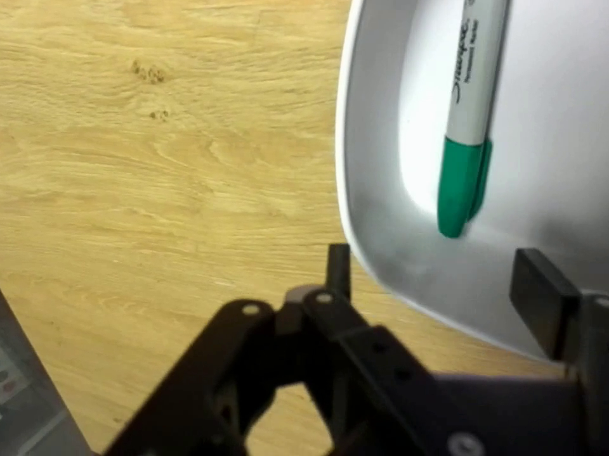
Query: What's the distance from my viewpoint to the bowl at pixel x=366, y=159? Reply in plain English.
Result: About 20.3 cm.
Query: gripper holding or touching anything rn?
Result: Nothing held, as far as I can see
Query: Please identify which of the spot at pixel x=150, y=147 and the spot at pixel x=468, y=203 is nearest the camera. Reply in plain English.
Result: It's the spot at pixel x=468, y=203.
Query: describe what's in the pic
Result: A grey container with a pale rim sits on a light wood-grain surface with a green-capped Sharpie marker inside it, and black gripper fingers are in the foreground.
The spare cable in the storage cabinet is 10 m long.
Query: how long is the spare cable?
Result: 10 m
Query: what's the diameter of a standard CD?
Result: A standard CD is 12 cm across.
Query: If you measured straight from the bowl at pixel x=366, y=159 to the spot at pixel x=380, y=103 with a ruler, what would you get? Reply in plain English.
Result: It comes to 2.5 cm.
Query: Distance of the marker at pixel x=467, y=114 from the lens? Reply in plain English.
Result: I'd say 20.8 cm.
